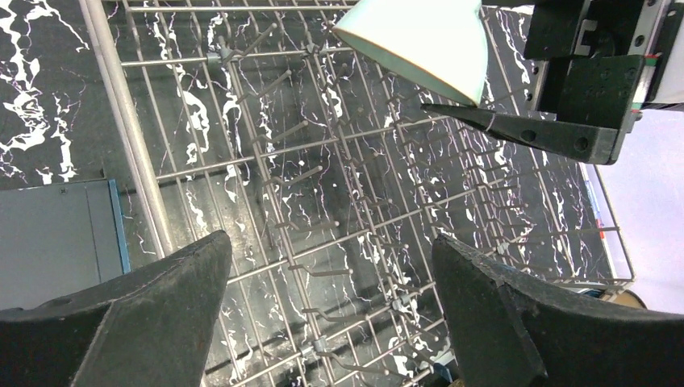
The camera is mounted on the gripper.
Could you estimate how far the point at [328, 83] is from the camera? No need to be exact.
0.45 meters
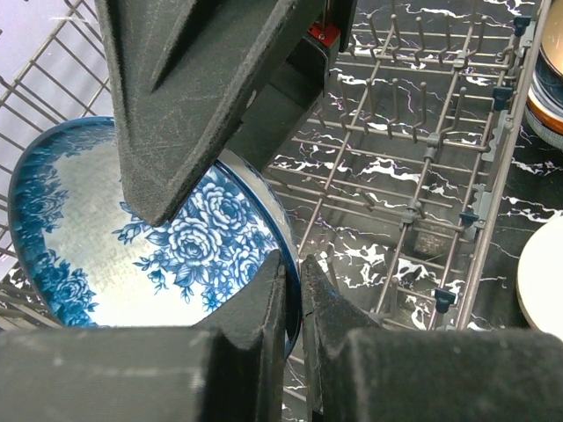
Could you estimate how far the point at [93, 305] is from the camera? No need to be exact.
0.18 meters
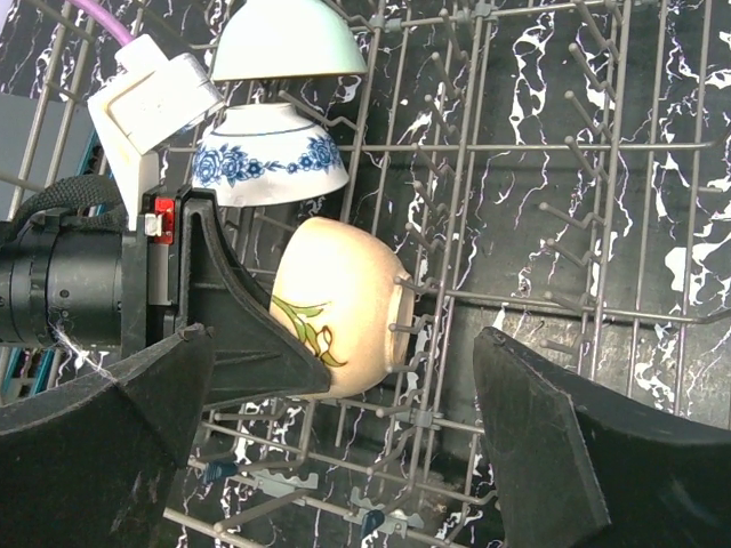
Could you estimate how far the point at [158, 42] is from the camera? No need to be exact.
0.56 meters
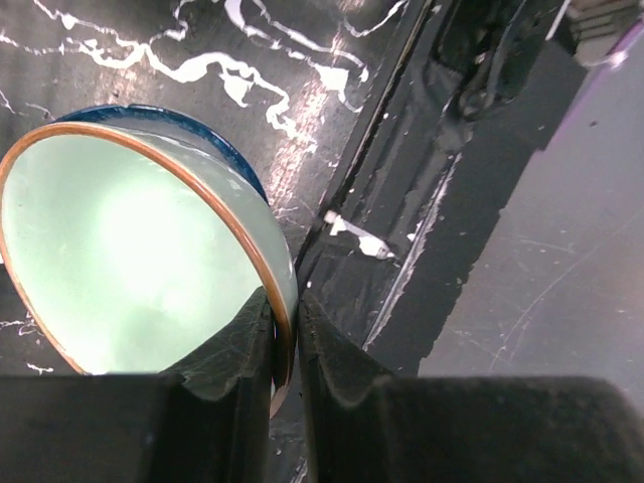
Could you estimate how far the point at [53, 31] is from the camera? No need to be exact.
0.23 meters
